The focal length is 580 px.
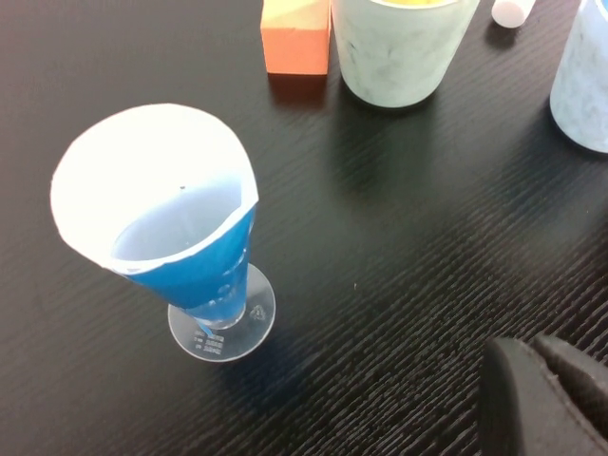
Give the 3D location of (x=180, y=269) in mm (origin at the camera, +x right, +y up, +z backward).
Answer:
(-34, -10, -157)

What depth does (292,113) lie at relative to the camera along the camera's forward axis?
33.4 cm

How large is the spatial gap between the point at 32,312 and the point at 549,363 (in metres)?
0.25

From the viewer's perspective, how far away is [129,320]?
0.913ft

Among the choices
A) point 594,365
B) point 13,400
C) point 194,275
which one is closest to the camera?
point 594,365

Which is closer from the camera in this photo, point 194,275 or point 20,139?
point 194,275

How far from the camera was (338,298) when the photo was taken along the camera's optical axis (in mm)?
279

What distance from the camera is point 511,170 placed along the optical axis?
0.31 metres

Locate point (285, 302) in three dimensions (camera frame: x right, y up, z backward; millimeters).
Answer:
(-10, -33, -279)

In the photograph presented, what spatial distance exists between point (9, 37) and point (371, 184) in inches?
10.14

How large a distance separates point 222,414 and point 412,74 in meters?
0.19

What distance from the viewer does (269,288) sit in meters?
0.28

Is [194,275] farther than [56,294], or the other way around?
[56,294]

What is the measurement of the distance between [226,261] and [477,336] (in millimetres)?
144

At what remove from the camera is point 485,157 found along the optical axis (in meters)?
0.31

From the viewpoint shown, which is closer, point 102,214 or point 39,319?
point 102,214

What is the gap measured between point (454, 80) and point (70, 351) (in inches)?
9.99

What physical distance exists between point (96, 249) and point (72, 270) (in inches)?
5.74

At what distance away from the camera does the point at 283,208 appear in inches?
11.96

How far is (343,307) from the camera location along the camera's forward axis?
27.6cm

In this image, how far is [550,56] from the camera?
346mm

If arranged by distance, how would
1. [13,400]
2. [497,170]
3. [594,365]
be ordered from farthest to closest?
[497,170] → [13,400] → [594,365]

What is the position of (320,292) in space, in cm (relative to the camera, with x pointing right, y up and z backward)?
(0.7, -2.9, -28.1)
